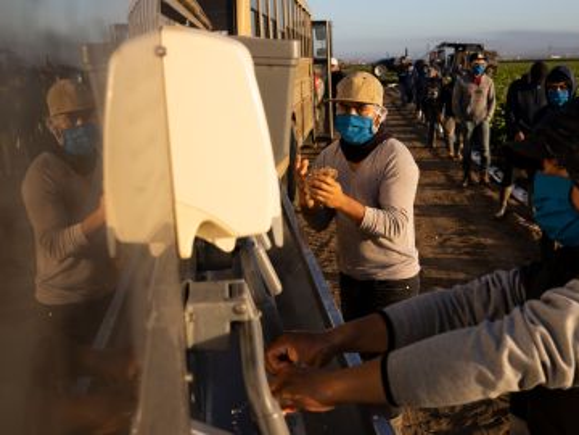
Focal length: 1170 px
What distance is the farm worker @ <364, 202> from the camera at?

4.9 m

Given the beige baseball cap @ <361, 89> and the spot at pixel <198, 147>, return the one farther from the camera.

The beige baseball cap @ <361, 89>

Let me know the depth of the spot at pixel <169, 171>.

2.6 m

